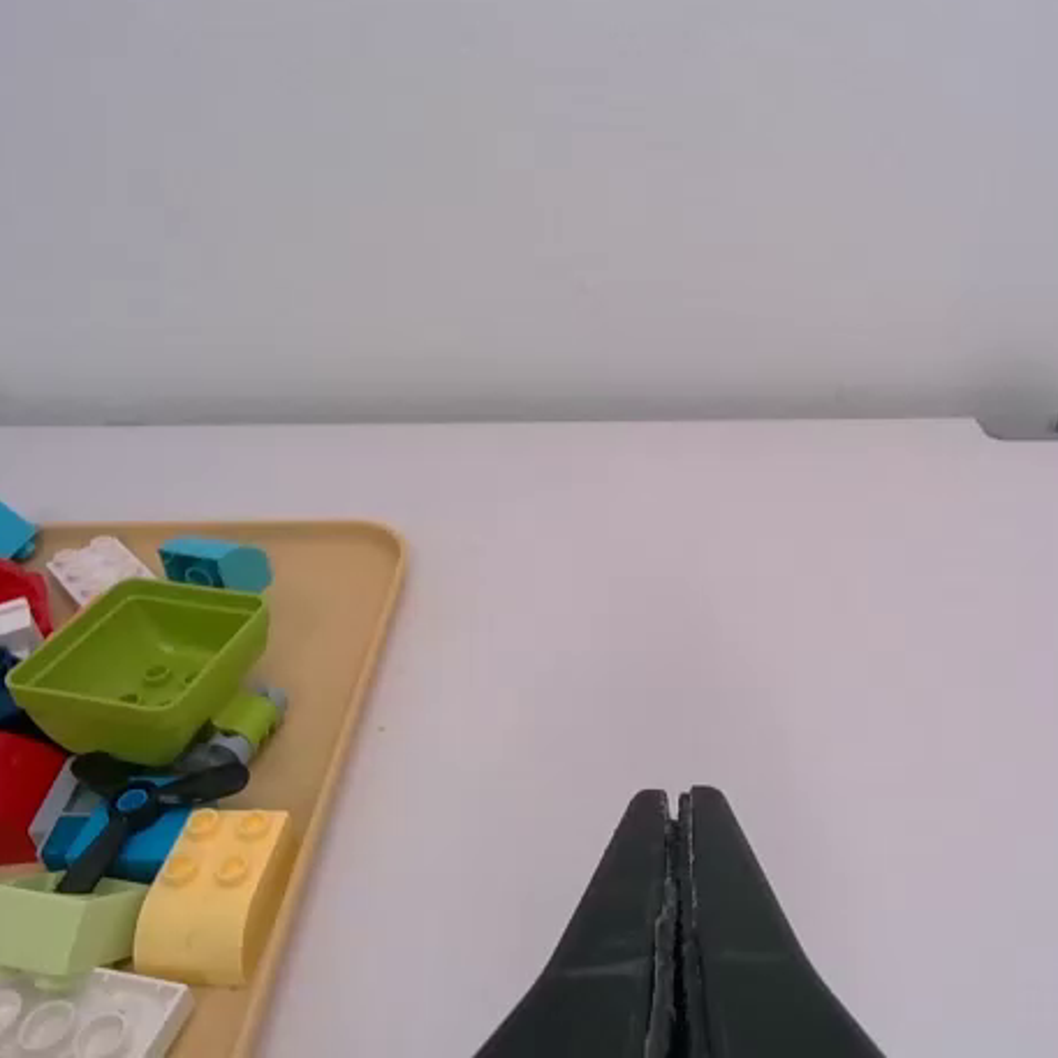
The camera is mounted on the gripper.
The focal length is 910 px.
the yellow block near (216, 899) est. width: 36 mm
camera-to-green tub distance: 336 mm
